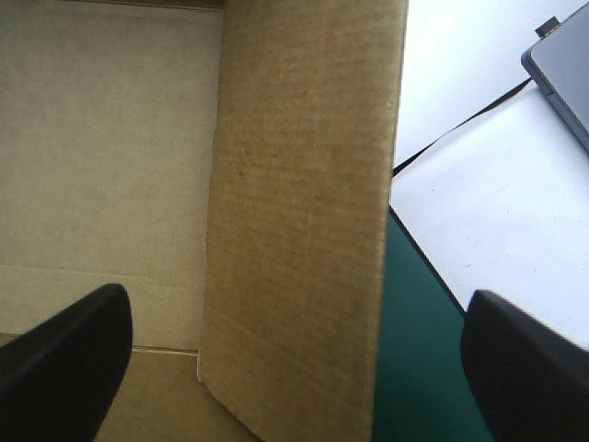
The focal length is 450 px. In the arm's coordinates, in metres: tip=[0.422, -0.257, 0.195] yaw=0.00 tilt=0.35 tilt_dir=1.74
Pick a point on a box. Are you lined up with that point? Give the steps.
Box: at (113, 119)
Where the gripper would land: (309, 253)
Gap right in the picture ≈ -0.105 m
Gap up in the picture ≈ 0.071 m
Picture right, in the arm's axes = (cos(yaw), sin(yaw)) = (cos(0.00), sin(0.00)) = (1.000, 0.000)
Picture up, in the arm's axes = (-sin(yaw), cos(yaw)) = (0.000, 1.000)
Move = gap right * picture right + gap up * picture up = -0.105 * (1.000, 0.000) + 0.071 * (0.000, 1.000) = (-0.105, 0.071) m
Goal = tip + move = (0.422, -0.257) + (-0.105, 0.071) = (0.317, -0.186) m
Length of the move = sqrt((-0.105)^2 + 0.071^2) = 0.127 m
Lined up (within 0.02 m)? 0.127 >= 0.02, so no
